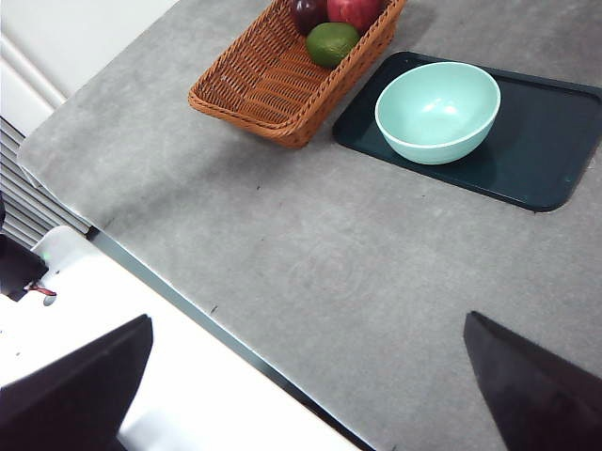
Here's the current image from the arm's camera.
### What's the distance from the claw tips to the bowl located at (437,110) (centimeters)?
About 41.7 centimeters.

